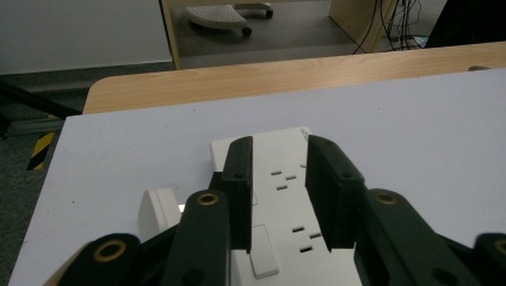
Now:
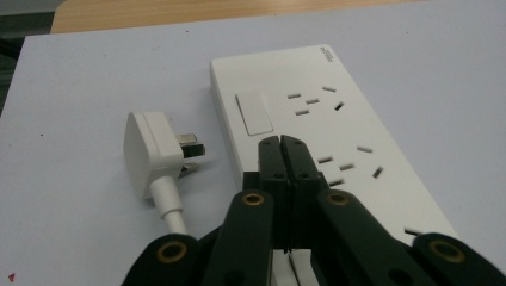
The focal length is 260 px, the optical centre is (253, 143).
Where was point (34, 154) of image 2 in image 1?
[66, 218]
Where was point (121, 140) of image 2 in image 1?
[136, 206]
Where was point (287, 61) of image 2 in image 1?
[272, 142]
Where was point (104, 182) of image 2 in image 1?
hidden
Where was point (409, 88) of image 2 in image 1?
[379, 160]
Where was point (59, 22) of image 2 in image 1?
[91, 99]
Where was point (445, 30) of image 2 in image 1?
[412, 106]
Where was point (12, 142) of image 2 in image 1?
[50, 208]
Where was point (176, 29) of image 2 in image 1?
[185, 108]
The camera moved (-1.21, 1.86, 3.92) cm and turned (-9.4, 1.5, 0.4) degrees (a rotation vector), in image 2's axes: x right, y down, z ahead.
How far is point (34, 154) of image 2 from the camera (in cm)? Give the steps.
Match in image 1: (66, 218)
Lens distortion: small
With the camera's turn undone = (66, 218) rotated by (9.4, -1.5, -0.4) degrees = (62, 176)
Disparity in x = 62 - 34 = 28 px
Pixels from centre = 62 - 253 = -191 px
Depth = (focal length * move right - pixels from centre * move ahead) / disparity = (260 * (-1.21) - (-191) * 3.92) / 28 = (-314.6 - (-748.72)) / 28 = 434.12 / 28 = 15.5 cm
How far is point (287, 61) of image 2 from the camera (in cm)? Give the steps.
Match in image 1: (272, 142)
Lens distortion: small
With the camera's turn undone = (272, 142) rotated by (9.4, -1.5, -0.4) degrees = (265, 99)
Disparity in y = 99 - 61 = 38 px
Pixels from centre = 99 - 143 = -44 px
Depth = (focal length * move down - pixels from centre * move ahead) / disparity = (260 * 1.86 - (-44) * 3.92) / 38 = (483.6 - (-172.48)) / 38 = 656.08 / 38 = 17.3 cm
